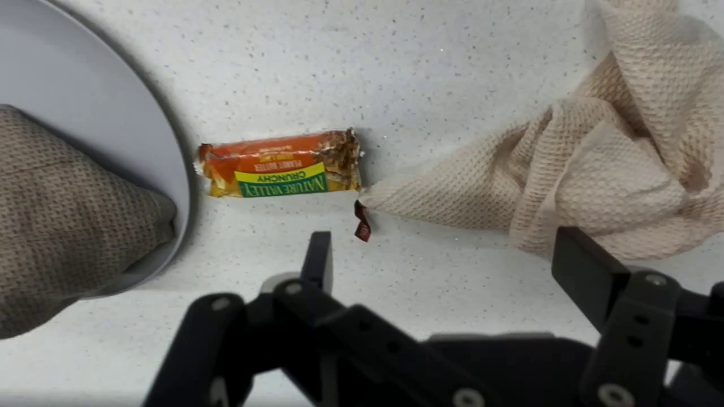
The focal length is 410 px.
camera depth of the spot at (9,285):
11 inches.
shallower of the spot at (219,66) and the spot at (110,383):
The spot at (219,66).
the spot at (195,202) to the spot at (572,136) dist:
11 inches.
the spot at (195,202) range from camera:
14 inches.
closer to camera (the spot at (320,221) vs the spot at (572,136)):
The spot at (572,136).
real distance the spot at (320,221) to the spot at (110,383):
13 inches.
